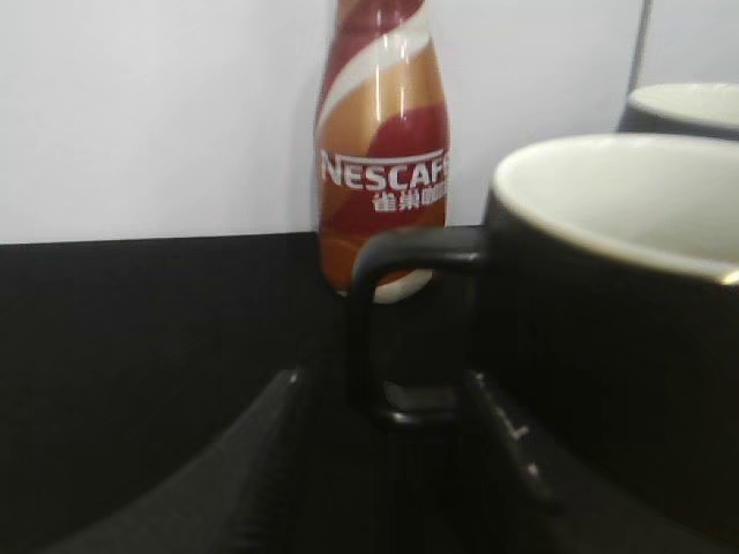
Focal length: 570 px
How far into the scene is the surface at (4, 102), counting from the camera? Use centimeters. Number only. Answer: 26.6
Work out how far the nescafe bottle at (381, 151) is from the camera's viewpoint. Use centimeters. Number only. Answer: 21.4
What distance separates the nescafe bottle at (381, 151) from the surface at (97, 216)? Use centimeters. Number only. Answer: 16.6
Need depth of the surface at (97, 216) from the camera. Use centimeters. Number only. Answer: 29.4
ok so the surface at (9, 134) and the surface at (128, 321), which one is further away from the camera in this shot Answer: surface at (9, 134)
Is the surface at (639, 121) or is the surface at (708, 110) the farther one from the camera? Answer: surface at (708, 110)
How long would a straight line from the surface at (330, 486) to the surface at (4, 102) be? Use centimeters. Number only. Answer: 23.5
the camera and the surface at (330, 486) less than 30 cm apart? Answer yes or no. Answer: yes
